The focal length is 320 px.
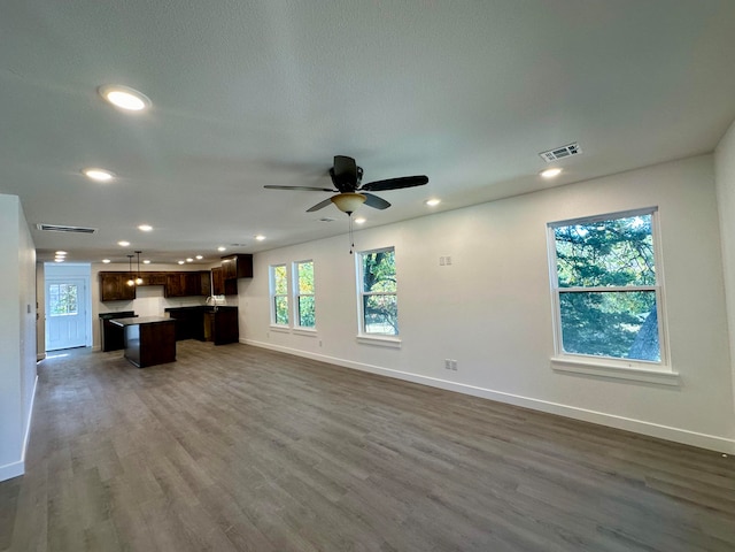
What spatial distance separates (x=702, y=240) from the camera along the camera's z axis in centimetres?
270

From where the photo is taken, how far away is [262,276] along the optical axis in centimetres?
804

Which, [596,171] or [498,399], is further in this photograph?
[498,399]

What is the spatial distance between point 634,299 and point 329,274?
14.9 ft

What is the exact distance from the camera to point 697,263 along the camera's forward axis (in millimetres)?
2713

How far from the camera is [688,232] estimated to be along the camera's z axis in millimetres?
2748

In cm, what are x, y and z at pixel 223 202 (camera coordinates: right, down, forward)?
(-159, -81, 349)

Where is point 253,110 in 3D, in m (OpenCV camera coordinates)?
(-0.63, -0.91, 1.74)

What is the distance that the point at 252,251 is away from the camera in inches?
313

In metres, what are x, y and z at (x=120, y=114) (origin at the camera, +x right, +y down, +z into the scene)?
(-1.34, -0.87, 1.71)

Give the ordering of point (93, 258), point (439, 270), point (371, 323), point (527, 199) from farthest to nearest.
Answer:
point (93, 258) > point (371, 323) > point (439, 270) > point (527, 199)

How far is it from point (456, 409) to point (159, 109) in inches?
150

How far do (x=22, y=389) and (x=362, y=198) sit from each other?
3.81m

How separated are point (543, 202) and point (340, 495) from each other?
3451 mm

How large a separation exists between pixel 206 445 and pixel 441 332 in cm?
306

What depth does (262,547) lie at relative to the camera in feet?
5.96

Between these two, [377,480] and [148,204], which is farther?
[148,204]

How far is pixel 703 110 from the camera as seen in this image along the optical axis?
77.4 inches

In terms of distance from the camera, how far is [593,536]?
5.99 feet

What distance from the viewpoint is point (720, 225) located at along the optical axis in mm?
2598

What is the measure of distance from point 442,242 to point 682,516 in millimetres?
3268

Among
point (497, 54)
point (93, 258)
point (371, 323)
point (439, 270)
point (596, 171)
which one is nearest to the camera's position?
point (497, 54)
